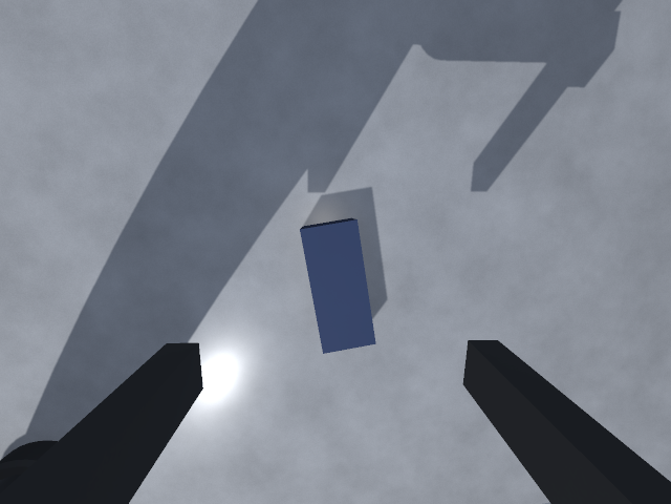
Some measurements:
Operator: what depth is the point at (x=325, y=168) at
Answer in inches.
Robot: ~7.8 inches.
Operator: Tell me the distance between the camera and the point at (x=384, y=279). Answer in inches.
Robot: ~8.5 inches.
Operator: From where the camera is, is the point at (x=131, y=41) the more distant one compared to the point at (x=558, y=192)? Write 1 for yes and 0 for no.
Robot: 0
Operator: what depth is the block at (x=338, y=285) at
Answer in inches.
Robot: ~7.2 inches.
